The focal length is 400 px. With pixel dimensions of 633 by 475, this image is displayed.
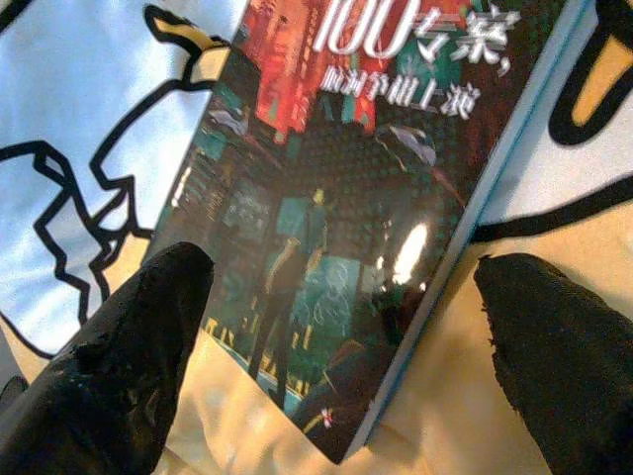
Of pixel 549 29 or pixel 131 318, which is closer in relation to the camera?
pixel 131 318

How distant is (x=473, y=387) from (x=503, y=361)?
2.3 cm

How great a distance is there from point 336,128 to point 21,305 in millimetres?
222

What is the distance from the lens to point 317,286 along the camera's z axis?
14.2 centimetres

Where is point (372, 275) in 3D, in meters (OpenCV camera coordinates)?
(0.018, 0.013, 0.129)

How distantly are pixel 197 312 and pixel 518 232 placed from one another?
8.5 cm

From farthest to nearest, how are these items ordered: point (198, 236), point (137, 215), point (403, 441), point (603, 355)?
point (137, 215) > point (198, 236) > point (403, 441) > point (603, 355)

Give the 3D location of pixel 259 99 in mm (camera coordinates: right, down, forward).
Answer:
(-25, -60, 176)

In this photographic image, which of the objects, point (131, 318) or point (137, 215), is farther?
point (137, 215)

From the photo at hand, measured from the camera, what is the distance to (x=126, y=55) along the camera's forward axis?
8.93 inches

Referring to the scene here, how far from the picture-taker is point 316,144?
151mm

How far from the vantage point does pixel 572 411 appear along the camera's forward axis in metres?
0.067

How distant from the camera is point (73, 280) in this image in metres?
0.236

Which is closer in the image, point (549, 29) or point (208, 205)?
point (549, 29)

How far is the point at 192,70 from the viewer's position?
0.226 m

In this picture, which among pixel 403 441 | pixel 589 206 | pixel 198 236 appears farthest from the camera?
pixel 198 236

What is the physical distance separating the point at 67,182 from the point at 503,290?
0.243 meters

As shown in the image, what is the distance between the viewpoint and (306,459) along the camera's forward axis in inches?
6.23

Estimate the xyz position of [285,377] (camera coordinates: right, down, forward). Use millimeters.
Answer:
(-11, 51, 145)

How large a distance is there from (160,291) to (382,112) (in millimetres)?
93

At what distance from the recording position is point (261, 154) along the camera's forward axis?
0.561 feet

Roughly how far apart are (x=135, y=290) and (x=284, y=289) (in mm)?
82

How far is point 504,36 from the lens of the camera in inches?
4.35
